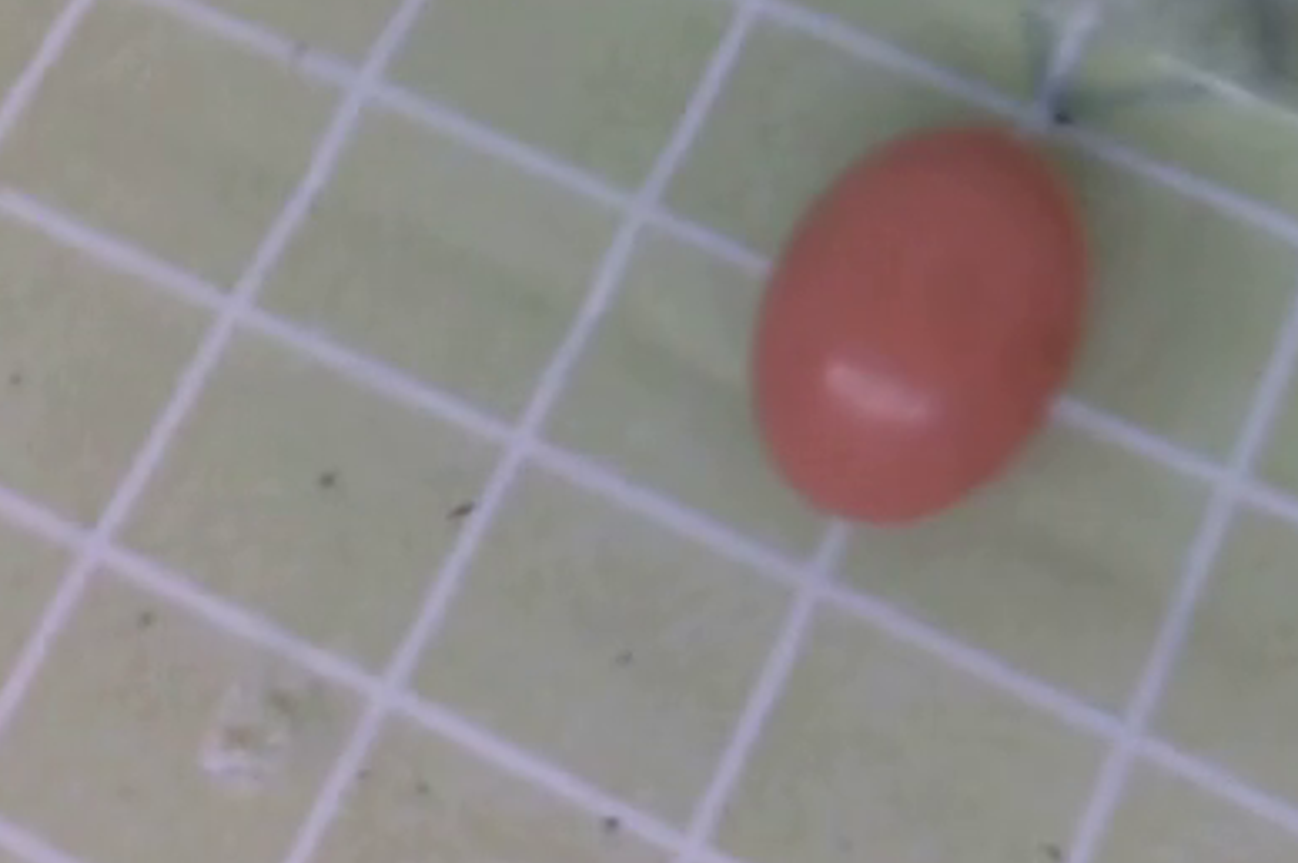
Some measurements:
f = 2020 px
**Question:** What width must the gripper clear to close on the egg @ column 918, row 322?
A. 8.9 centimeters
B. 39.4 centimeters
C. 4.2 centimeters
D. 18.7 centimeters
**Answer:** C. 4.2 centimeters

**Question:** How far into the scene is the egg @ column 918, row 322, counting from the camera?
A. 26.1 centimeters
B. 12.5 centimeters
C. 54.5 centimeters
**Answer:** A. 26.1 centimeters

